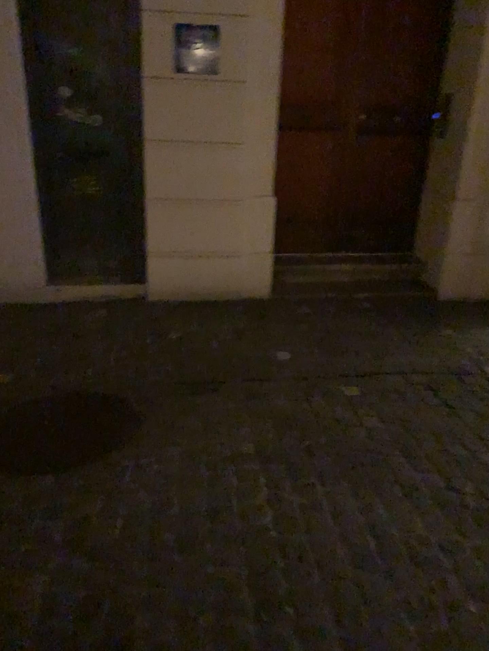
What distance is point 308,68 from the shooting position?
4.14 meters

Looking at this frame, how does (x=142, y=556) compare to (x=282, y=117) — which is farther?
(x=282, y=117)

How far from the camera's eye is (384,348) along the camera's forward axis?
11.2 feet

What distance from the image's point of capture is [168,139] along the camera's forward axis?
358cm

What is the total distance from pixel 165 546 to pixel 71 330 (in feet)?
6.59

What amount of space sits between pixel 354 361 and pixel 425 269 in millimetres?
1655

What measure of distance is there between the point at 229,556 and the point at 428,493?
832mm

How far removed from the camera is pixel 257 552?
1742 mm

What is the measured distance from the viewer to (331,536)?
1823 mm

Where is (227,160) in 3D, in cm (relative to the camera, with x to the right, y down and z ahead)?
(-11, -108, 371)

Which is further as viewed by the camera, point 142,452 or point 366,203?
point 366,203

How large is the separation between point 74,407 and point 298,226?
8.53 feet

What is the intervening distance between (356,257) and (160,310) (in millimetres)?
1881

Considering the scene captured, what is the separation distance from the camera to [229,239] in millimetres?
3918

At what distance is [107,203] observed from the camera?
396 cm

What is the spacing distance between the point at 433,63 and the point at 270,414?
3.21 metres

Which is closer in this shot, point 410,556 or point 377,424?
point 410,556

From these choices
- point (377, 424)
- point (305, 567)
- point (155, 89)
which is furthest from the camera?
point (155, 89)

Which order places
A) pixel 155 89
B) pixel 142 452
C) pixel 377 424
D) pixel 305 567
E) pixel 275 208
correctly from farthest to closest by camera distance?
pixel 275 208 → pixel 155 89 → pixel 377 424 → pixel 142 452 → pixel 305 567

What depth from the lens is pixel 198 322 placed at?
365cm

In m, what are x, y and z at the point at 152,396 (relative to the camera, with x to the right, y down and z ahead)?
(-0.46, 0.40, 2.76)

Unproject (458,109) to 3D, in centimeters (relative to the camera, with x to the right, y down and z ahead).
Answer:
(159, -155, 403)

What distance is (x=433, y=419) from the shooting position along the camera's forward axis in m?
2.62
